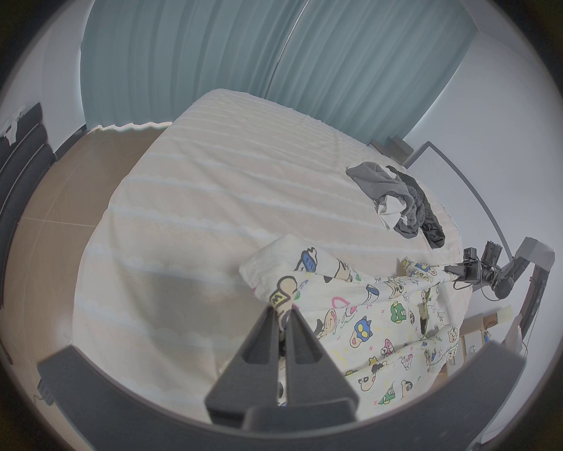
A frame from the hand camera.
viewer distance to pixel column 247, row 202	27 centimeters
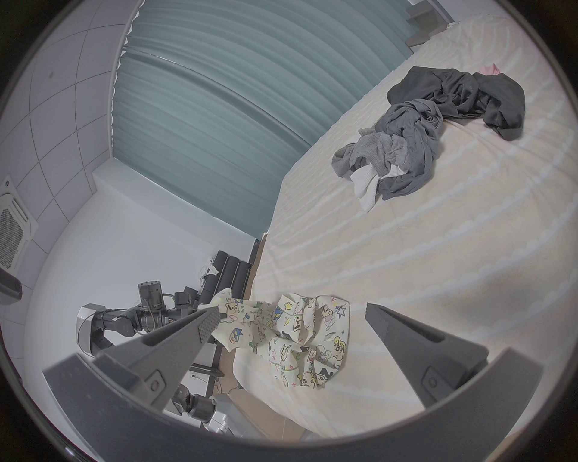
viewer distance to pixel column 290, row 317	37 centimeters
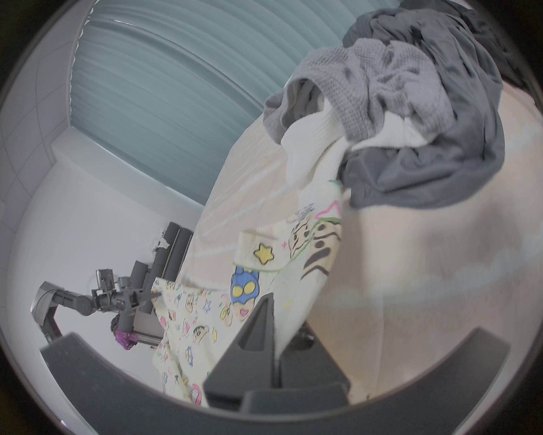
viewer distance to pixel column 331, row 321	9 centimeters
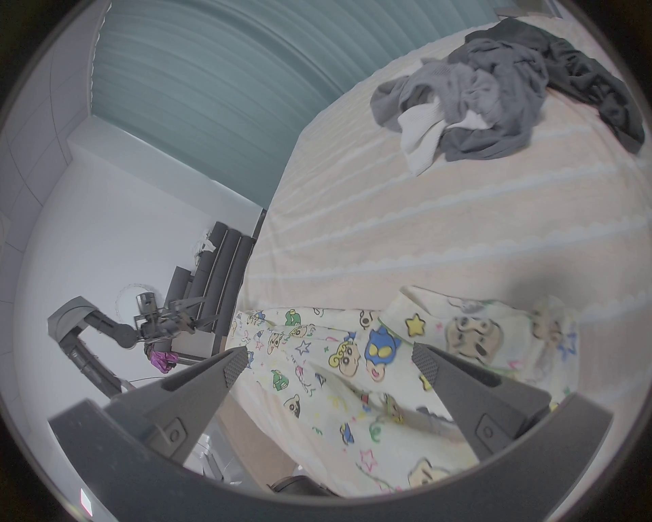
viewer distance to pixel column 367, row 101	51 centimeters
